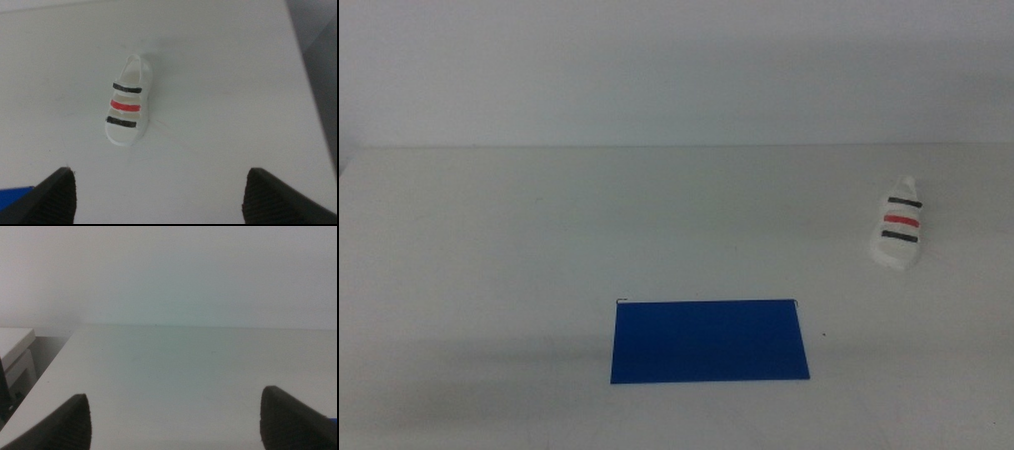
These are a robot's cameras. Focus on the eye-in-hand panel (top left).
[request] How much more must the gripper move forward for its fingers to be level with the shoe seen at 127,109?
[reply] approx. 241 millimetres
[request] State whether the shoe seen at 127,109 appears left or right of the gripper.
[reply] left
